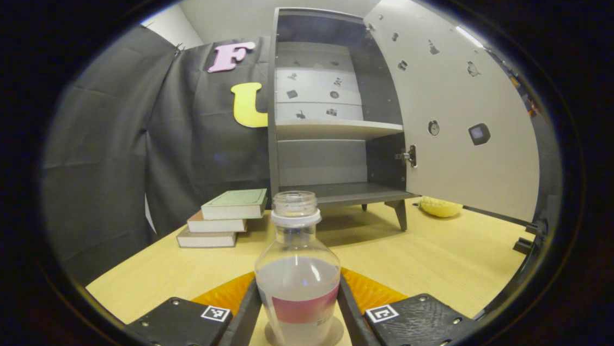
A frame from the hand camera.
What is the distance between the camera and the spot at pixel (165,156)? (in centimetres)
Roughly 68.0 cm.
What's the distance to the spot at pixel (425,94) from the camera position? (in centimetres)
Roughly 31.8 cm.
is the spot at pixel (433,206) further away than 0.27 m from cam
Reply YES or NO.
YES.
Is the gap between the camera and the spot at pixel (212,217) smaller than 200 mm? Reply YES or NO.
NO.
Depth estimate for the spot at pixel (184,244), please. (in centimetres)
Roughly 35.9 cm.
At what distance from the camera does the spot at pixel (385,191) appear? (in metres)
Roughly 0.460 m.
